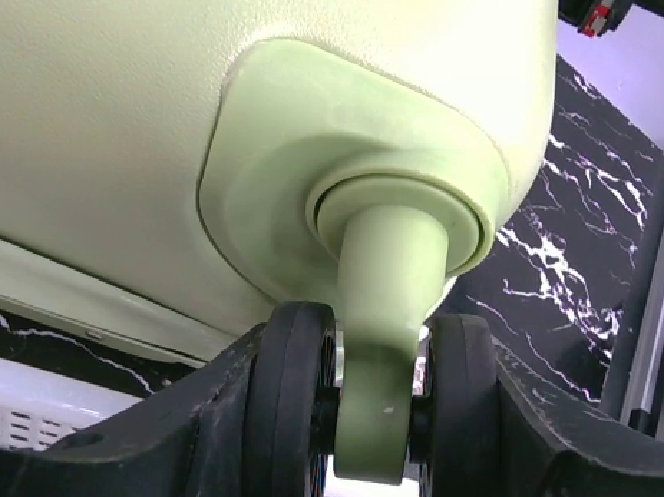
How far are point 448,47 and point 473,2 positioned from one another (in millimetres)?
11

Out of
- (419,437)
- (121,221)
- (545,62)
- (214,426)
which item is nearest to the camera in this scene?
(214,426)

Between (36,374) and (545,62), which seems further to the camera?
(36,374)

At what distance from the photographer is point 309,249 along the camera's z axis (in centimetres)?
14.2

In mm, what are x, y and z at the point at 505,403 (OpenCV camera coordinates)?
(29, 26, 90)

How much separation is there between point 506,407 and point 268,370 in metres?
0.041

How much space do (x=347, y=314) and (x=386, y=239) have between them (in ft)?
0.058

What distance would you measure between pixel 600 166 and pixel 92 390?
1.682 ft

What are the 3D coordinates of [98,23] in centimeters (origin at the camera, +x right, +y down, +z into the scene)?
(-4.6, -4.4, 11.5)

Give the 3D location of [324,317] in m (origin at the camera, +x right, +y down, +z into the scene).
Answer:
(-0.001, 0.014, 0.117)

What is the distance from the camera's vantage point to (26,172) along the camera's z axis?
0.143 metres

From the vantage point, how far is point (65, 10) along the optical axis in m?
0.115

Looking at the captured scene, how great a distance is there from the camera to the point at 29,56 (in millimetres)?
120

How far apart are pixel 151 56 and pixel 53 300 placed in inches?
3.99

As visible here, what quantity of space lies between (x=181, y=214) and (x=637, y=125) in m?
0.659

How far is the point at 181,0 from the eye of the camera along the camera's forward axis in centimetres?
11.3

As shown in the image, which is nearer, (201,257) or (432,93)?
(432,93)

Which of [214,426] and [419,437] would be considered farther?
[419,437]

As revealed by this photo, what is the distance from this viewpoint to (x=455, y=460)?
0.206 feet

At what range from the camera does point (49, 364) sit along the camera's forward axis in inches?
11.91

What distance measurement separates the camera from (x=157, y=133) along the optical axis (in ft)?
0.417

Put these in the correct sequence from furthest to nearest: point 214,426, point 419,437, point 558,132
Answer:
point 558,132 > point 419,437 > point 214,426

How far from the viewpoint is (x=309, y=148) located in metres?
0.118
